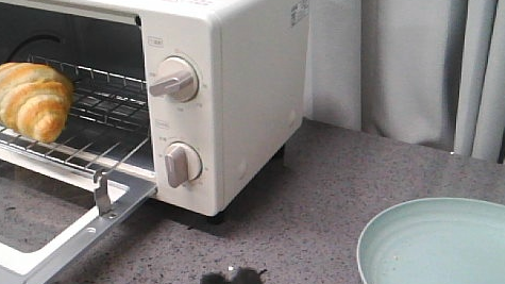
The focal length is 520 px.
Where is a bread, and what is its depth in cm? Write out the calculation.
Pixel: (27, 95)
Edge pixels: (17, 130), (37, 64)
Size in the image = √((37 − 17)² + (130 − 64)²) = 69 px
Real size ≈ 7.0 cm
Depth = focal length × real size / size in the image = 520 × 7.0 / 69 = 52.8 cm
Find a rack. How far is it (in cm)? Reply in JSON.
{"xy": [105, 132], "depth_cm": 60.4}
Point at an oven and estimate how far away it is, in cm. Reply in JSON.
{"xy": [181, 49], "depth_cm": 40.4}
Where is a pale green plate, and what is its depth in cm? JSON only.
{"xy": [467, 276], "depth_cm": 44.1}
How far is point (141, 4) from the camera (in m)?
0.413
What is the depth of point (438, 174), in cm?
58.9
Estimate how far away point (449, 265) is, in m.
0.453
